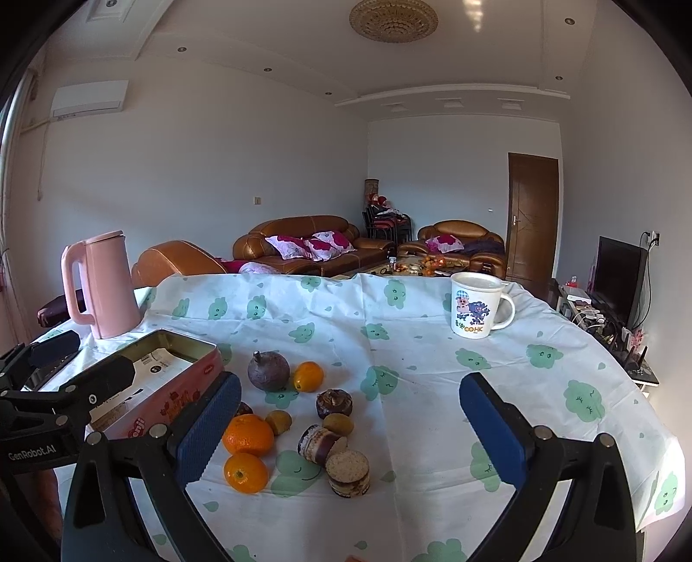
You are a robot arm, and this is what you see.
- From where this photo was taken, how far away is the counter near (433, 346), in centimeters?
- around 40.2 cm
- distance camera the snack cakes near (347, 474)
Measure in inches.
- around 6.5 in
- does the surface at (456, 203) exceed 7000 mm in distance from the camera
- no
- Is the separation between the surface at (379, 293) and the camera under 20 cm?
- no
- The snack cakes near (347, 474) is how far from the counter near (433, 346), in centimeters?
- around 27.7 cm
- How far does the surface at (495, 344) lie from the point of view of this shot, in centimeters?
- around 39.4 cm
